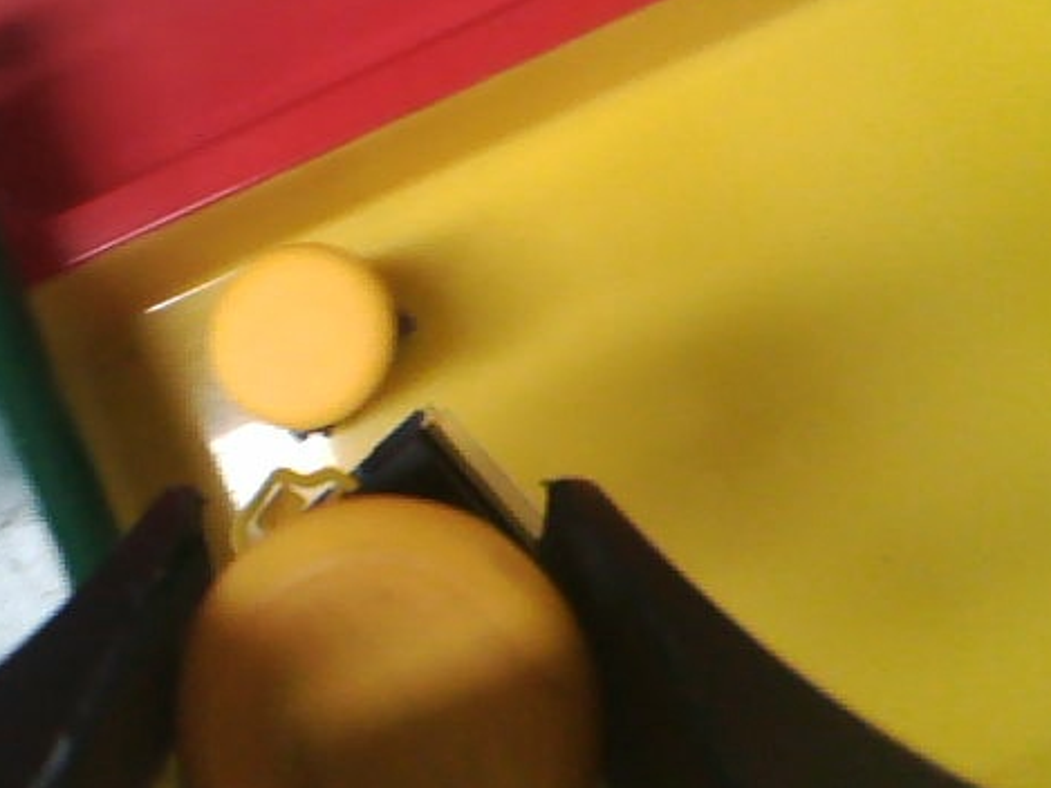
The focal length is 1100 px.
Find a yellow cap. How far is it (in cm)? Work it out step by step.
Location: (303, 323)
Edge pixels: (261, 417), (343, 253)
Span in the image = sqrt((343 - 261)^2 + (417 - 253)^2) = 183 px
Real span ≈ 3.8 cm
Distance = focal length * real span / span in the image = 1100 * 3.8 / 183 = 22.8 cm
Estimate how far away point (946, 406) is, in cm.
29.0
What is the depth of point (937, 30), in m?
0.304
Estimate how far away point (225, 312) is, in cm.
22.8
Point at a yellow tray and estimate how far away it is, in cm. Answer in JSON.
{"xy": [747, 260], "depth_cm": 29.8}
